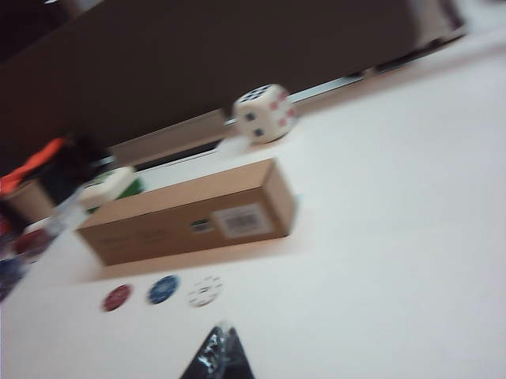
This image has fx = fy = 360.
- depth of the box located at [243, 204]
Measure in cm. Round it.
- around 38 cm
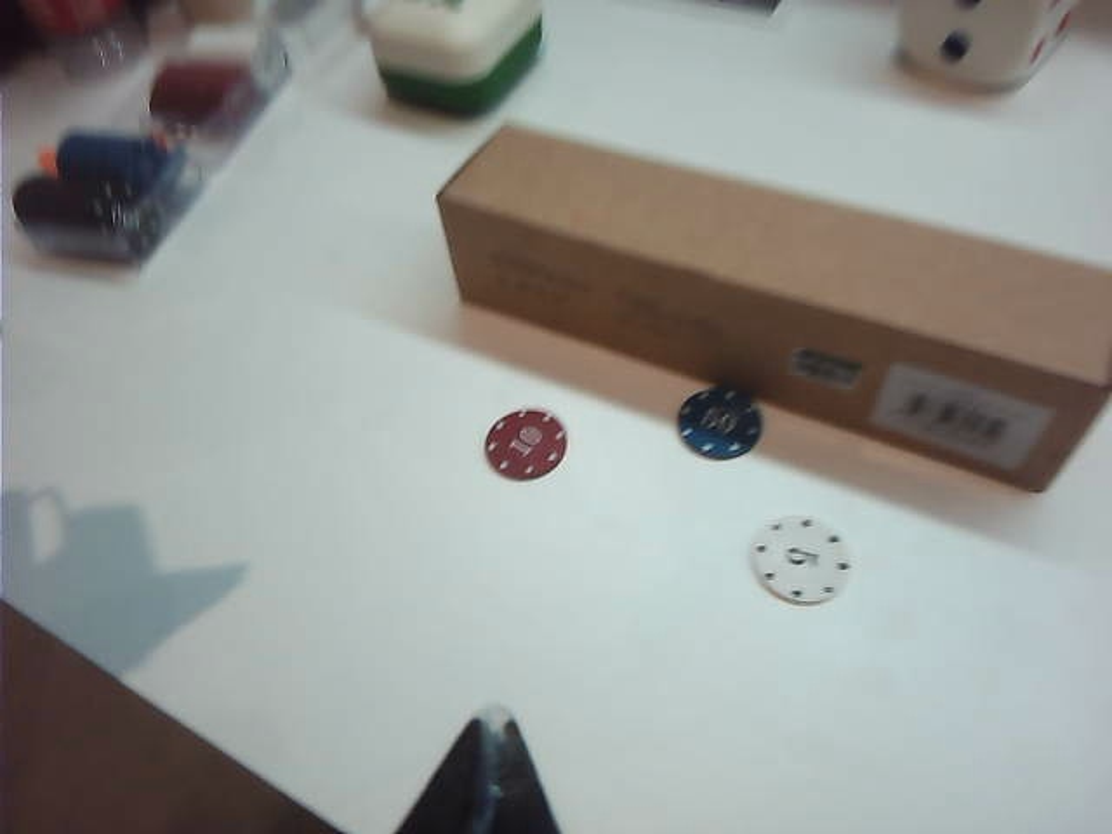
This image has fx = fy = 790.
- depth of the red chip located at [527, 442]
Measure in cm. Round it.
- around 37 cm
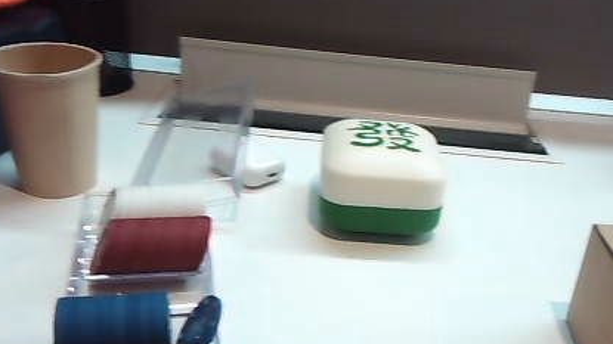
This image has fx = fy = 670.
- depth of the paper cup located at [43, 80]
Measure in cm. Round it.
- around 43 cm
